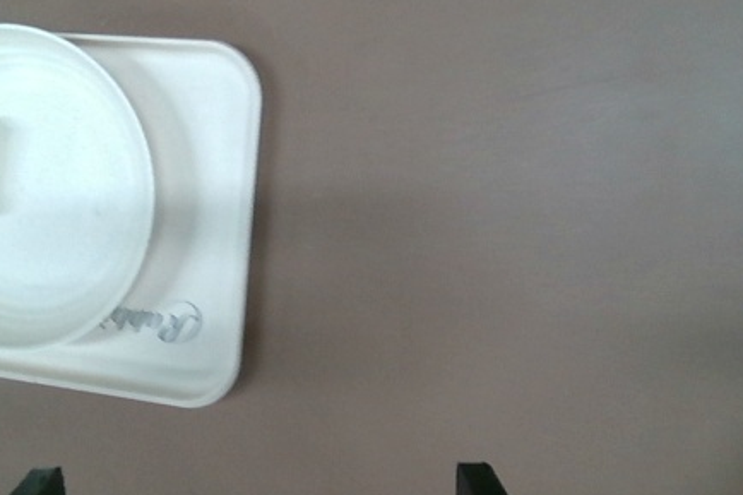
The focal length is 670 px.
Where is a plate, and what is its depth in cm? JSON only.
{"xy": [33, 268], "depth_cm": 42.1}
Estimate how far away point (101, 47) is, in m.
0.403
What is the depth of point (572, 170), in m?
0.362
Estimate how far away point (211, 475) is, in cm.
41.7
